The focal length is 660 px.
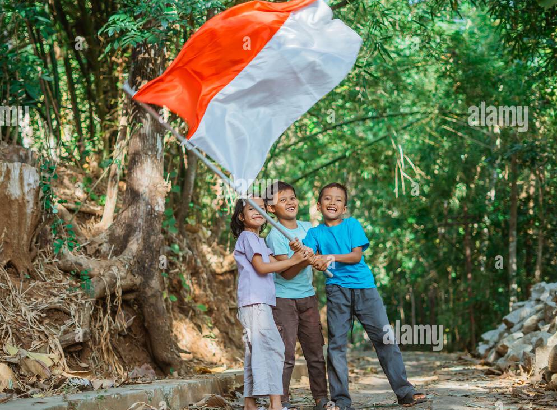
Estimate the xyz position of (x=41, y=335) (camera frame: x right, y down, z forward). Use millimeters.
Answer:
(-1907, 1052, 5236)

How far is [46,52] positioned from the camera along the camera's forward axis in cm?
838

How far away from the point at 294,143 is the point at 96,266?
227 inches

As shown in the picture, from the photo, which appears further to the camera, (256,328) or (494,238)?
(494,238)

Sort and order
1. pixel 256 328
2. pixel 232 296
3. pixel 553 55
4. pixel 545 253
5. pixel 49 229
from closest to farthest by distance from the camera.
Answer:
pixel 256 328 → pixel 49 229 → pixel 553 55 → pixel 232 296 → pixel 545 253

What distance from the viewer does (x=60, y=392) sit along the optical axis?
4.33 metres

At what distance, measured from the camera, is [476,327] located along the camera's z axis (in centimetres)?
1468

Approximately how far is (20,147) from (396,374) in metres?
3.86

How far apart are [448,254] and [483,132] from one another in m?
4.56

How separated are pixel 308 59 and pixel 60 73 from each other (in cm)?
640

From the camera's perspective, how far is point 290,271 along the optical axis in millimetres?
5088

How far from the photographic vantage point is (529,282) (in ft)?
43.0

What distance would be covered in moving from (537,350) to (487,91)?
7355 millimetres

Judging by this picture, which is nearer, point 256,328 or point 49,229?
point 256,328

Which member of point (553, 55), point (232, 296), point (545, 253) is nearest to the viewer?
point (553, 55)

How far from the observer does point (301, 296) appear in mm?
5179

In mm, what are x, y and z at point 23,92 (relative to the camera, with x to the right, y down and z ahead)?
(-2778, -1220, 7106)

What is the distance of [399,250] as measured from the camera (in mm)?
16658

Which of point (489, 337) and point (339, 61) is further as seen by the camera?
point (489, 337)

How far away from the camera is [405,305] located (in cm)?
2152

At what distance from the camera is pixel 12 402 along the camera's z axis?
374 cm

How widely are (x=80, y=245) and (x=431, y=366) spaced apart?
20.3ft

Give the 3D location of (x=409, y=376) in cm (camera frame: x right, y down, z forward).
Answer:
(180, 236, 918)
